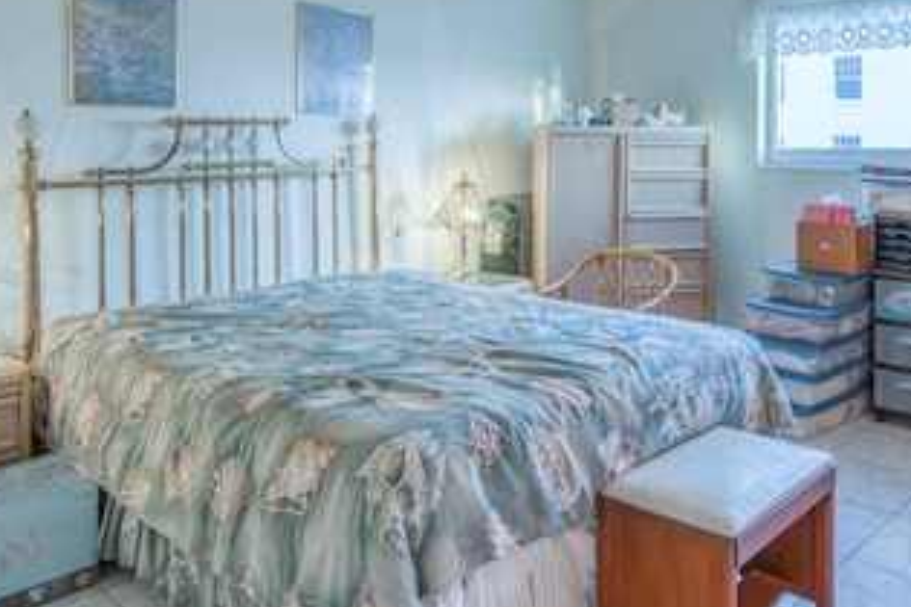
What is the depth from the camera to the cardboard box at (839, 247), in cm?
421.1
